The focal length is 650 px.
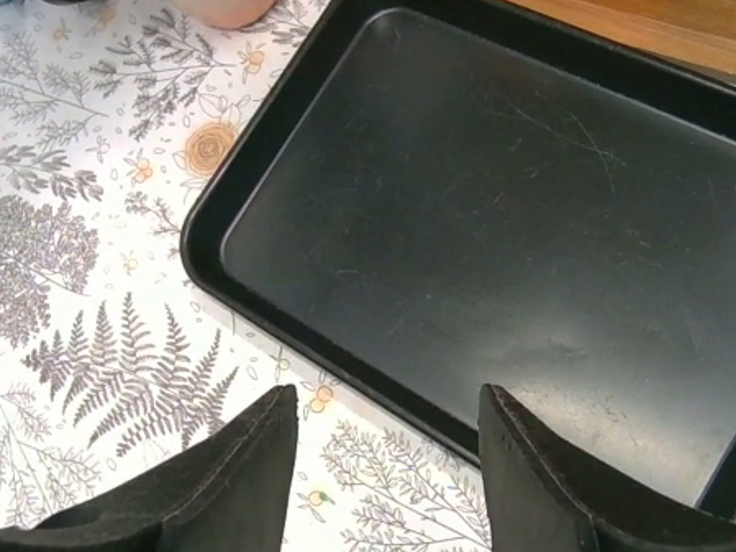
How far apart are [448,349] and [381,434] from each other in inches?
2.39

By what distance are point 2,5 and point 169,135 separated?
0.21 metres

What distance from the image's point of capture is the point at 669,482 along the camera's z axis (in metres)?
0.31

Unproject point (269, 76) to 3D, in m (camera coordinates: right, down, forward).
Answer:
(-0.066, -0.135, 0.448)

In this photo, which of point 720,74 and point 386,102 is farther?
point 386,102

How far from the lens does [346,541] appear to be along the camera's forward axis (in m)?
0.34

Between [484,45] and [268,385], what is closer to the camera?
[268,385]

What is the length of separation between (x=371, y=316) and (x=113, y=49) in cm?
29.4

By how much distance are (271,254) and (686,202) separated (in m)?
0.24

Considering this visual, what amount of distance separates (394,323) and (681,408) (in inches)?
6.26

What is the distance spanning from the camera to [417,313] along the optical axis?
36.9cm

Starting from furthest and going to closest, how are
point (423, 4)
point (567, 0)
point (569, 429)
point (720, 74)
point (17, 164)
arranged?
point (17, 164)
point (423, 4)
point (567, 0)
point (720, 74)
point (569, 429)

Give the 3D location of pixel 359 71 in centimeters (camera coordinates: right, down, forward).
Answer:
(-0.5, -13.3, 42.8)

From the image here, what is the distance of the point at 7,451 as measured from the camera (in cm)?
41.7

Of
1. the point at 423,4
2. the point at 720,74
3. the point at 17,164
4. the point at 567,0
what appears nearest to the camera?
the point at 720,74

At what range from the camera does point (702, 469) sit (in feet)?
1.00

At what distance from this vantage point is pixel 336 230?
0.40 metres

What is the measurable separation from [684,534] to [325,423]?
0.31 meters

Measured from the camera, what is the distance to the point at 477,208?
1.243ft

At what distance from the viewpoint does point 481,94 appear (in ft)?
1.31

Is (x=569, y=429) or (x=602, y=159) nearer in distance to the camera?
(x=569, y=429)

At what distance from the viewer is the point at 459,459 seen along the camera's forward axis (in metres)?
0.34

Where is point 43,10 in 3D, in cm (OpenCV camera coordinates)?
(-25.4, -20.8, 52.4)
